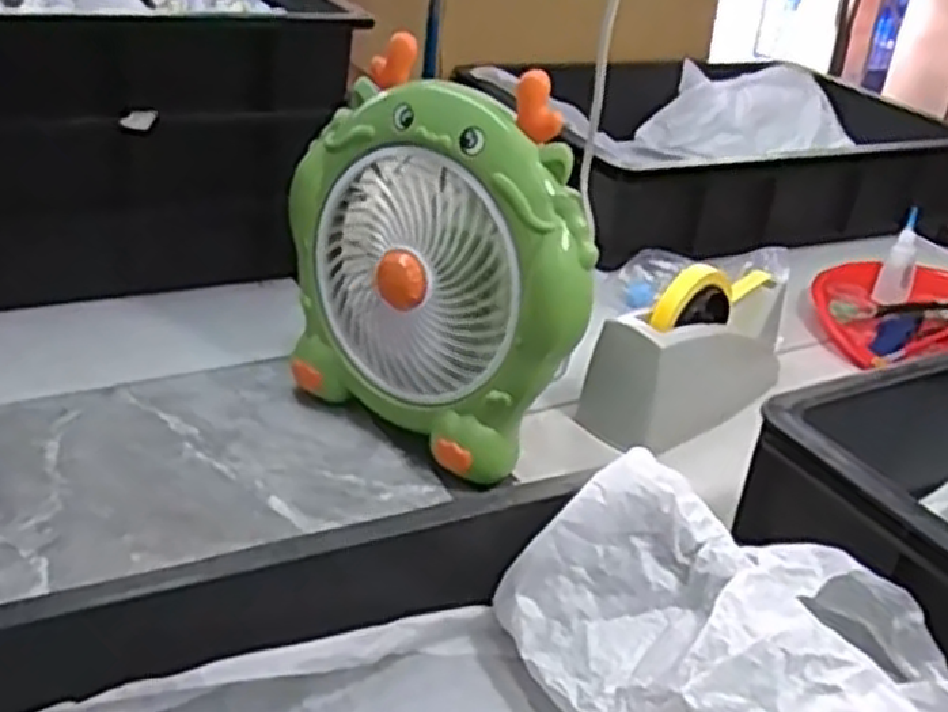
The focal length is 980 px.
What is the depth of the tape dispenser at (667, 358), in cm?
82.5
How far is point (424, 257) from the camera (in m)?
0.665
